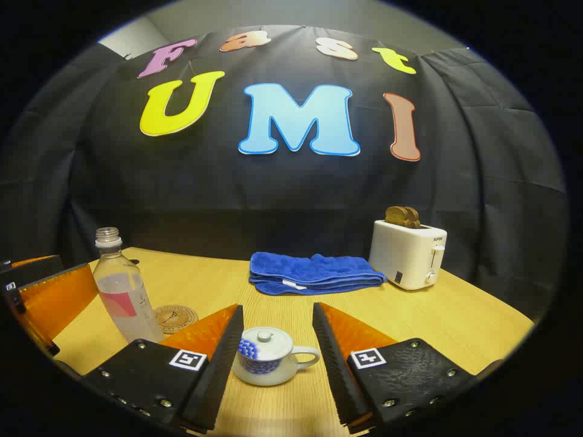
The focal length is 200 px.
Operator: Does point (363, 88) or point (262, 357) sit farther from the camera?
Robot: point (363, 88)
Operator: what depth is point (330, 337) at
(Unit: centimeters)
Robot: 8.9
Operator: From where this photo was taken, how far away is point (331, 133), in centimeters?
Robot: 57.4
Operator: Tell me how far into the scene point (426, 313) sits, measured from the camera. (Unit: centimeters)
Robot: 27.6
Operator: is point (149, 212) closer than 27 cm to the camera
True or false?
Robot: False.
Operator: depth of point (234, 176)
(Unit: centimeters)
Robot: 58.3
Operator: dist point (331, 133) to point (363, 88), in centimeters?
Robot: 31.2
